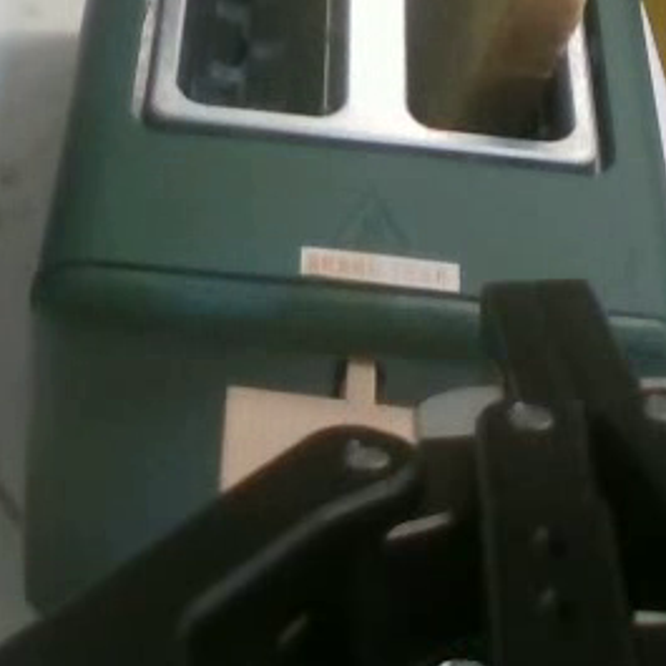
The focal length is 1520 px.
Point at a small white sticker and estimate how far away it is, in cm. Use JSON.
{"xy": [320, 262], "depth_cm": 28.5}
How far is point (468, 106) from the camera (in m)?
0.33
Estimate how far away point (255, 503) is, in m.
0.13
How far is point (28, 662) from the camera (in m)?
0.11
